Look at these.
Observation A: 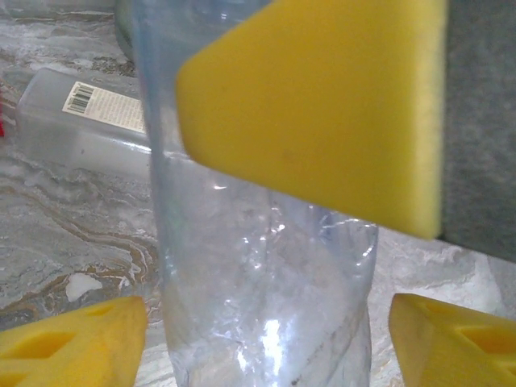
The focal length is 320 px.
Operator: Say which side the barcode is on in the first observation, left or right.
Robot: Left
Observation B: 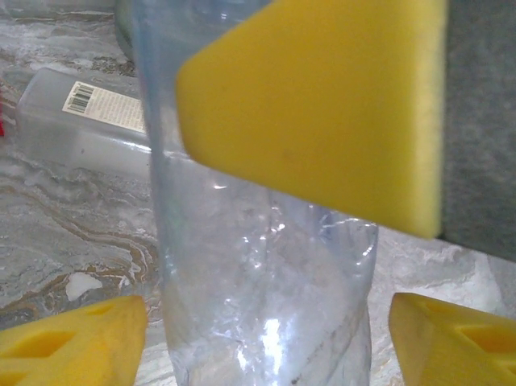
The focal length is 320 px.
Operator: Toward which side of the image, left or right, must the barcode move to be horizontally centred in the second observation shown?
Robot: Right
